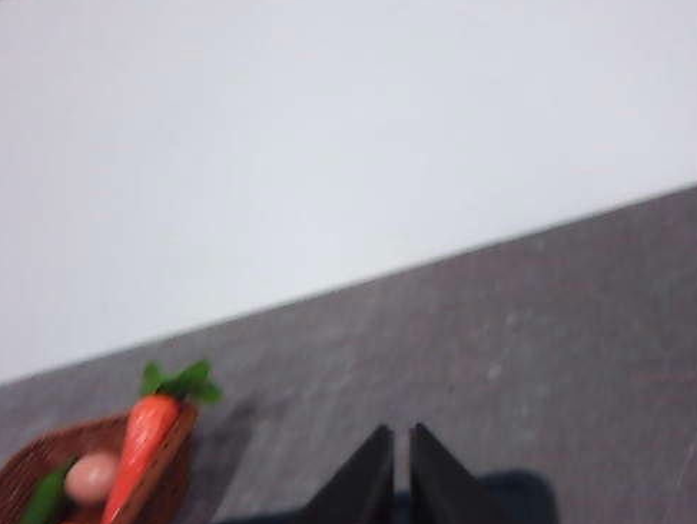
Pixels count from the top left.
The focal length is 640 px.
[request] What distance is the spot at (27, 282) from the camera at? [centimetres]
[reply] Maybe 88.7 cm.
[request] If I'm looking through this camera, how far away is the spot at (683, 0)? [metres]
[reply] 0.605 m.
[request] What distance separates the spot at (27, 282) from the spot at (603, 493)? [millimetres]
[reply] Roughly 776 mm.
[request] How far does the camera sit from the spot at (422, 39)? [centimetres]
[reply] Approximately 66.8 cm.
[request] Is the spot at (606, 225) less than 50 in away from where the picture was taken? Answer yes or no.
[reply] yes
